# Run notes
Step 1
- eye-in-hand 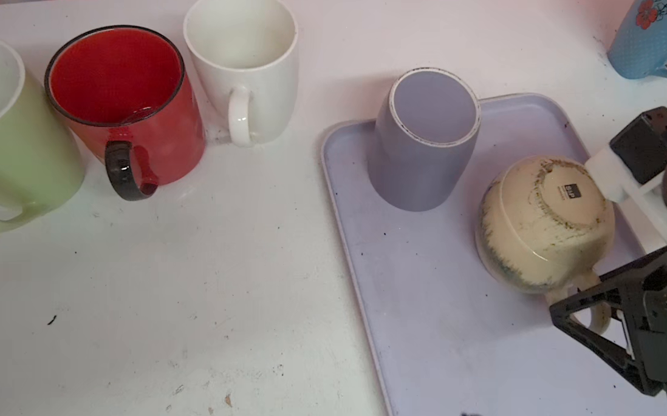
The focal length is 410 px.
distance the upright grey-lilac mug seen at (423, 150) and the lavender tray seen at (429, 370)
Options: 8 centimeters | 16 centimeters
16 centimeters
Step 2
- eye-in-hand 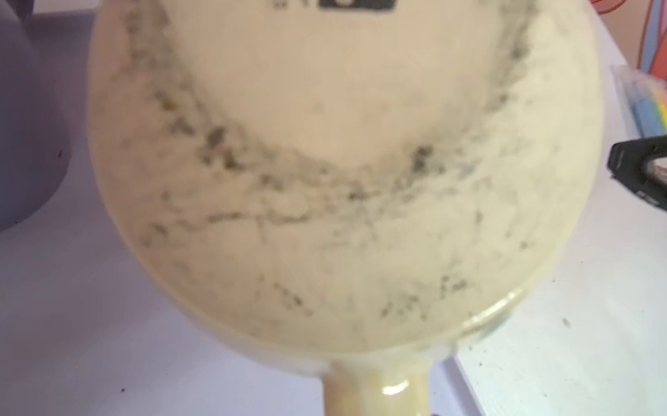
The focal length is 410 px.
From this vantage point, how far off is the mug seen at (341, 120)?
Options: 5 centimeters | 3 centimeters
5 centimeters
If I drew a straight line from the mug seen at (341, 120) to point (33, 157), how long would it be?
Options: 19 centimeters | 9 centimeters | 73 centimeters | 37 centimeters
19 centimeters
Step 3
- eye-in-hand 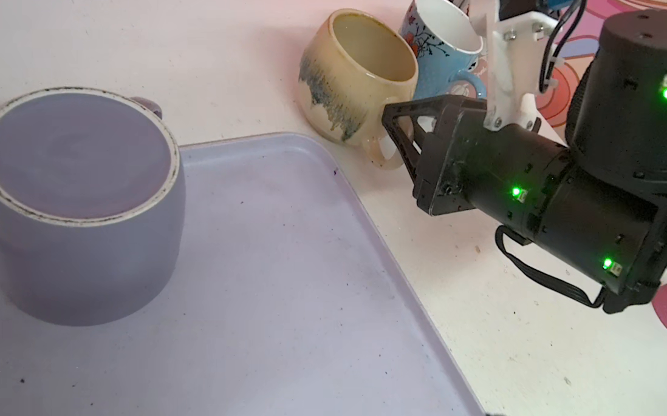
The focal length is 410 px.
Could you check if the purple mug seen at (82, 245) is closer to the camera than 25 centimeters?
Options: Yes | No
Yes
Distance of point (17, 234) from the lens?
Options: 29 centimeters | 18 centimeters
18 centimeters
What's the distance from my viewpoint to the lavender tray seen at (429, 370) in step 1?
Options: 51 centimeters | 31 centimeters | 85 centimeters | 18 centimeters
31 centimeters
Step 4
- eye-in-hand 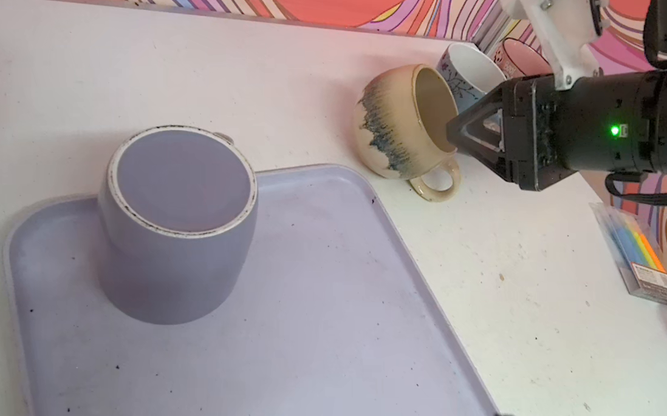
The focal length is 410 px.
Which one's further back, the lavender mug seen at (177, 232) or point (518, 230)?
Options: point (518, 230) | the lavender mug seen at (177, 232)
point (518, 230)
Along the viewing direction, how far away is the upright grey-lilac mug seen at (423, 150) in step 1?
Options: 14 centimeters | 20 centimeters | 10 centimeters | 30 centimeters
30 centimeters
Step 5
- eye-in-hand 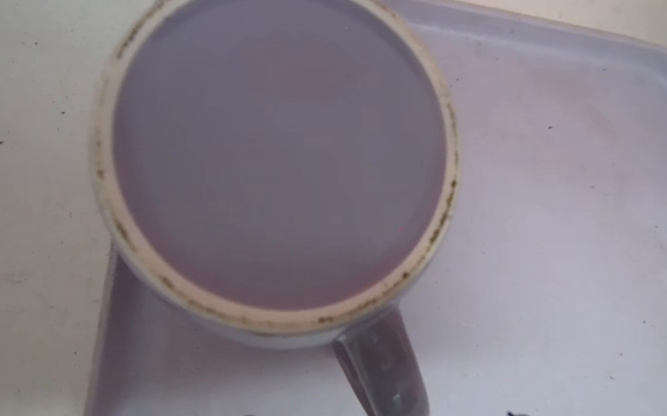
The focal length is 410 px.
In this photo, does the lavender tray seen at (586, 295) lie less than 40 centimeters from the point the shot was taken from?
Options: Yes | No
Yes
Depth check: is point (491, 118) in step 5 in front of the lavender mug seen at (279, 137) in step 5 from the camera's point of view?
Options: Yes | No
No
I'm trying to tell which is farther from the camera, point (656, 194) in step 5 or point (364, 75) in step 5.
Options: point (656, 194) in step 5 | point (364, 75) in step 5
point (656, 194) in step 5
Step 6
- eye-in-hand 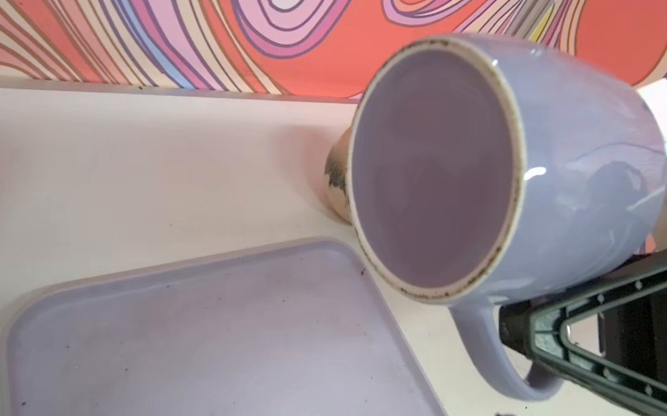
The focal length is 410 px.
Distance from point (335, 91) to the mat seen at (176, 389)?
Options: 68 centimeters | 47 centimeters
47 centimeters
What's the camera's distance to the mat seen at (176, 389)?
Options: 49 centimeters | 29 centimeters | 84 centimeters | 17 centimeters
29 centimeters
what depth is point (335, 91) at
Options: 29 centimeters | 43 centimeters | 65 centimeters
65 centimeters
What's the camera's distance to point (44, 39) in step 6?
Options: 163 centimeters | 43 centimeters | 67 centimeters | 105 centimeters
43 centimeters
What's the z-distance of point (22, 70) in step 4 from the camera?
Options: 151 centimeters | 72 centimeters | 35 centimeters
35 centimeters
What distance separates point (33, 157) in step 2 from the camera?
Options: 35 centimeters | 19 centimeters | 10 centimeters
19 centimeters
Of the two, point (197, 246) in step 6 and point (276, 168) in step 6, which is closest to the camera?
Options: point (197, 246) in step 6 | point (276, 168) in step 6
point (197, 246) in step 6
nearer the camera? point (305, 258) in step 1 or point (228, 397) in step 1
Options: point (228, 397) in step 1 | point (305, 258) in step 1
point (228, 397) in step 1
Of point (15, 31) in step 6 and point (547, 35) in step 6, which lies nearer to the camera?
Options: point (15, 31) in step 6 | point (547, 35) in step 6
point (15, 31) in step 6
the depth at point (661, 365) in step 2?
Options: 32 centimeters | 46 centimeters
32 centimeters
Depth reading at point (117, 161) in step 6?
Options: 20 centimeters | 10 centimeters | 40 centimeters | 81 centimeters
40 centimeters
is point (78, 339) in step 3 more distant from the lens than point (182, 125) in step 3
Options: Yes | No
No
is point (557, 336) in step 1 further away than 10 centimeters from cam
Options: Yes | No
Yes
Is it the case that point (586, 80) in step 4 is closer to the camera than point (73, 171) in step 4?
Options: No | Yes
Yes
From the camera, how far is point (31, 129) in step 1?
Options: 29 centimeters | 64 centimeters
29 centimeters
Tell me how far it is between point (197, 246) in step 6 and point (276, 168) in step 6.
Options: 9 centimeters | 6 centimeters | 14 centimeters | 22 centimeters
14 centimeters
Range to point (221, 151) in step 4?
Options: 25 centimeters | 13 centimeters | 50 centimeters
25 centimeters
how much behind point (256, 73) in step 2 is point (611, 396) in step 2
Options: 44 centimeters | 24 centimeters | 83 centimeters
24 centimeters
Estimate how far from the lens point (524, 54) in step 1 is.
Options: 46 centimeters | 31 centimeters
46 centimeters
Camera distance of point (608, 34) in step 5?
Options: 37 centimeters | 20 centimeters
20 centimeters
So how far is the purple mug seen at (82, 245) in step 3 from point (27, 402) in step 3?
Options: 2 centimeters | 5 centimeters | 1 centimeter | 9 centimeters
9 centimeters
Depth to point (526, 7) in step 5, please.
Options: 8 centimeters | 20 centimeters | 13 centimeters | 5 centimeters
20 centimeters
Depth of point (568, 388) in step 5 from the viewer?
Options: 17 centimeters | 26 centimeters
17 centimeters
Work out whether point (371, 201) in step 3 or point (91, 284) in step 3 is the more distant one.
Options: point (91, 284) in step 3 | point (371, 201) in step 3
point (371, 201) in step 3
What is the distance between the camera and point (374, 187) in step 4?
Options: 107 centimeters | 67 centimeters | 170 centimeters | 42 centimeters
42 centimeters
